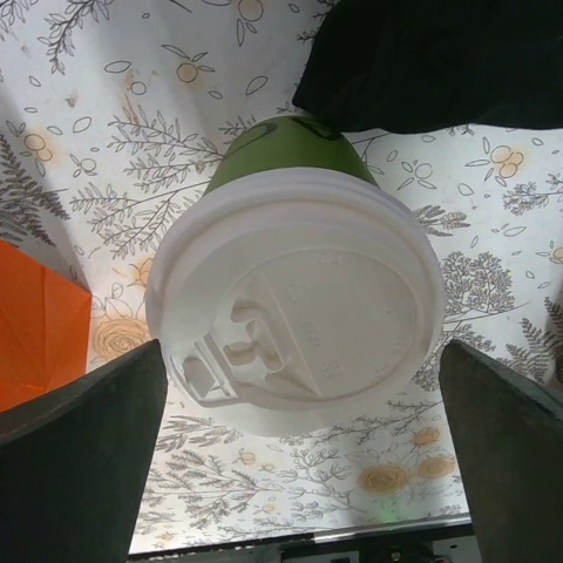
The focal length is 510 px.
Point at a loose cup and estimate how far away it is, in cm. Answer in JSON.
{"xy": [297, 293], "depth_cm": 13.7}
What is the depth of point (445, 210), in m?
0.257
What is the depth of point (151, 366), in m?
0.135
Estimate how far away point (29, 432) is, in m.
0.081
